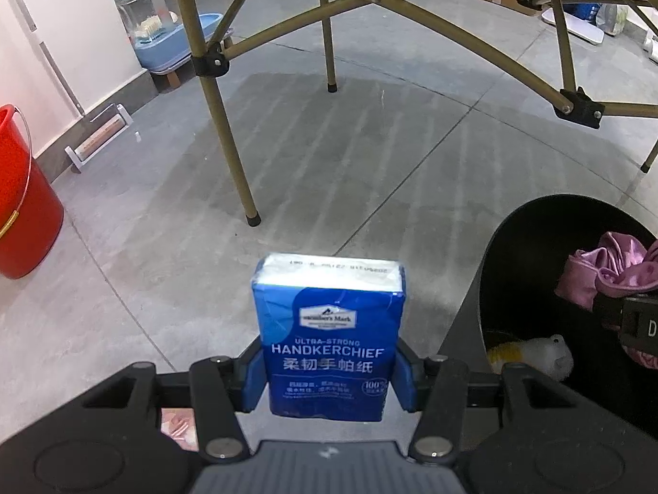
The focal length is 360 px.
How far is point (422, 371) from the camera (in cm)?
10.9
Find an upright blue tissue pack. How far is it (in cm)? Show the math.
Pixel: (329, 337)
Endpoints: (259, 333), (396, 343)
Span in pixels = sqrt((396 - 259)^2 + (343 - 333)^2) = 137 px
Physical span: about 5.0 cm
Depth = focal length * physical span / span in pixels = 360 * 5.0 / 137 = 13.1 cm
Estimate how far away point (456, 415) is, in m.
0.07
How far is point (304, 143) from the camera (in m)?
0.72
